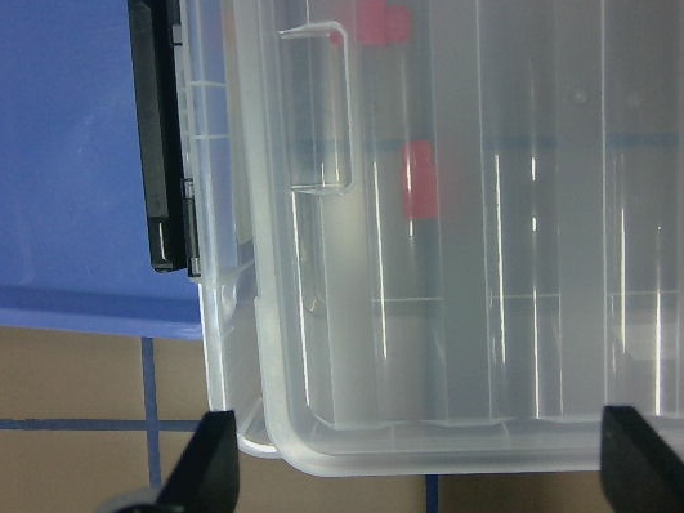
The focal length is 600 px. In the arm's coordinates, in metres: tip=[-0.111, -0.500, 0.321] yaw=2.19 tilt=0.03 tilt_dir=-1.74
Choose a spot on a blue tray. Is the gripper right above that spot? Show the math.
Blue tray: pixel (49, 235)
Spot straight below the gripper: (396, 240)
Offset right in the image ≈ -0.285 m
Offset up in the image ≈ 0.009 m
Image right, in the arm's axes = (cos(yaw), sin(yaw)) = (cos(2.19), sin(2.19)) = (-0.580, 0.814)
Image up, in the arm's axes = (-sin(yaw), cos(yaw)) = (-0.814, -0.580)
Move = offset right · image right + offset up · image up = -0.285 · (-0.580, 0.814) + 0.009 · (-0.814, -0.580) = (0.158, -0.237) m
Goal = tip + move = (-0.111, -0.500) + (0.158, -0.237) = (0.047, -0.737) m
Length of the move = √(0.158² + (-0.237)²) = 0.285 m
Lined up (within 0.02 m)? 0.285 ≥ 0.02, so no
